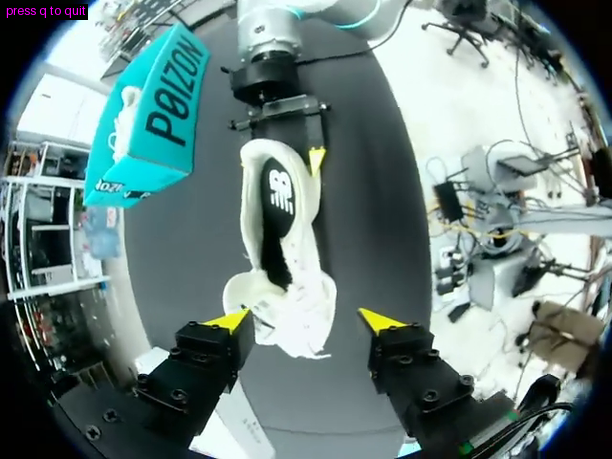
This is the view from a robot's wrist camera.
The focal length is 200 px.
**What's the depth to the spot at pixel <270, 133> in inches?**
Close to 12.0 inches.

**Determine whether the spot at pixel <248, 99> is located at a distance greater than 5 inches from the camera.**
yes

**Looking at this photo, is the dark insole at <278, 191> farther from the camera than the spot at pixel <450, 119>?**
no

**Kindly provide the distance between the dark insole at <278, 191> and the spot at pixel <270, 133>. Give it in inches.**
About 4.7 inches apart.

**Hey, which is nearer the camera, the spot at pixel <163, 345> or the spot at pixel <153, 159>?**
Closer: the spot at pixel <153, 159>

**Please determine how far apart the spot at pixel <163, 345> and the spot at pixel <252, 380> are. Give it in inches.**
I'd say 11.1 inches.

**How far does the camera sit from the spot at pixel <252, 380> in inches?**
About 12.9 inches.

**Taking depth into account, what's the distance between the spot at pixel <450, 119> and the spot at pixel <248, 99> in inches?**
51.3 inches or so.

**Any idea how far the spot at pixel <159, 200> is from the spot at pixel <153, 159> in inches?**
Around 6.1 inches, point to point.

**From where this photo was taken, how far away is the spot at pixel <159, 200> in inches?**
Approximately 14.3 inches.

